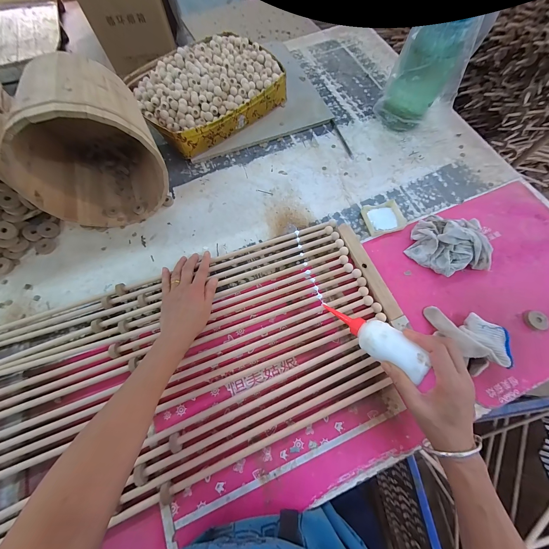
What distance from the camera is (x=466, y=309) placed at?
17.20 inches

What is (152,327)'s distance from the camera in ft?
1.43

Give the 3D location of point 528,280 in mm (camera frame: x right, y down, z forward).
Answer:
(493, 12, 451)

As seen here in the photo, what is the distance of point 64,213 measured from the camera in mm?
446

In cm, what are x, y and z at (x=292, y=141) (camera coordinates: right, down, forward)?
(4.7, -34.4, 60.3)

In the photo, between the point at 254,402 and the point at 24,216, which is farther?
the point at 24,216

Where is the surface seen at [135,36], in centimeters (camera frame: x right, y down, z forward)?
(-84.7, -145.2, 142.3)

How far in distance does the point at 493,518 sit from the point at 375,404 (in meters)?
0.16

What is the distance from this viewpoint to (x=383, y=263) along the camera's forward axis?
48.3 cm

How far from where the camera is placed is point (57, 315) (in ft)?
1.44

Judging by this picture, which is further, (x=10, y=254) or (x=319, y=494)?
(x=10, y=254)

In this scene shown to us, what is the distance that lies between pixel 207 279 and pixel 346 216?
1.086 feet

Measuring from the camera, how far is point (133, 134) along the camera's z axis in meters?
0.38

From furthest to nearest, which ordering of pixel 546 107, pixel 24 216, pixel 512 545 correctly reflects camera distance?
pixel 546 107, pixel 24 216, pixel 512 545

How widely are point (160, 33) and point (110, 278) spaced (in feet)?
5.99

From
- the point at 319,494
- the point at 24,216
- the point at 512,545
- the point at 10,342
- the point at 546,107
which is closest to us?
the point at 512,545

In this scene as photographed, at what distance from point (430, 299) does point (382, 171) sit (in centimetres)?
32.1

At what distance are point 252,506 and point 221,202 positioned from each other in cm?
54.9

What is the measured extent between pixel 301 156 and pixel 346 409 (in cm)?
55.9

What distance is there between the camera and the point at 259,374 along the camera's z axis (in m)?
0.41

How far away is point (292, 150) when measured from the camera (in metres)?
0.59

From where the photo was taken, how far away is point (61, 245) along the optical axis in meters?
0.50

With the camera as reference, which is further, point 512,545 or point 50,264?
point 50,264
